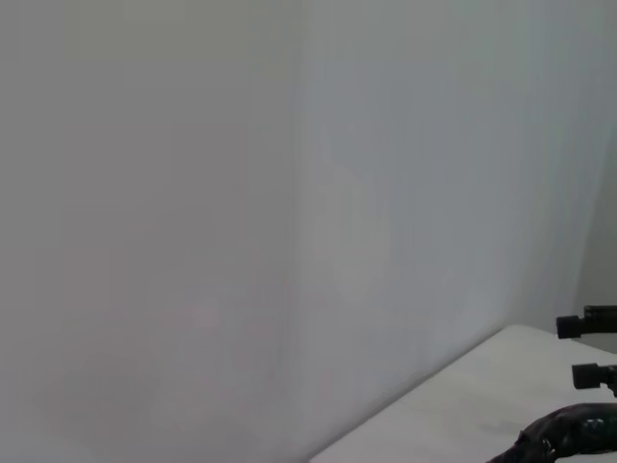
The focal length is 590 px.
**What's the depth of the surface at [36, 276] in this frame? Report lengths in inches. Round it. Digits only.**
12

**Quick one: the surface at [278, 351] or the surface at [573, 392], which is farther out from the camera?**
surface at [573, 392]

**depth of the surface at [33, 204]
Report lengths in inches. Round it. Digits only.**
12

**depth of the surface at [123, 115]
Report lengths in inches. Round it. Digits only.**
13

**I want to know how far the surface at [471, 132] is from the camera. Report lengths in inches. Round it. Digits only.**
24

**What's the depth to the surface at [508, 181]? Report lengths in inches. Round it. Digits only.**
28

